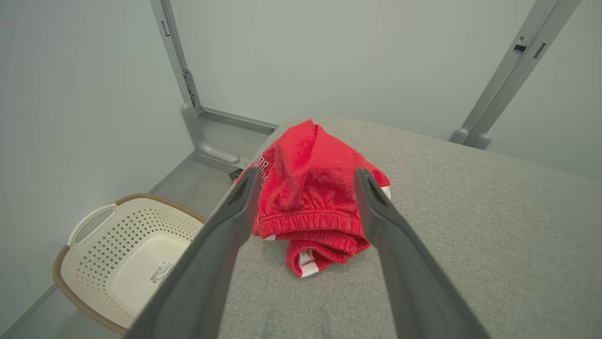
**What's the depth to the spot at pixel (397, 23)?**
566 millimetres

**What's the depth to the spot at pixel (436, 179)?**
344 millimetres

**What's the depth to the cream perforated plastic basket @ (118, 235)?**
581 millimetres

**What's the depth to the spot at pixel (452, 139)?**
708 millimetres

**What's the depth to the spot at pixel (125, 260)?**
607 millimetres

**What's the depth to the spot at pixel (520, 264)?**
252 millimetres

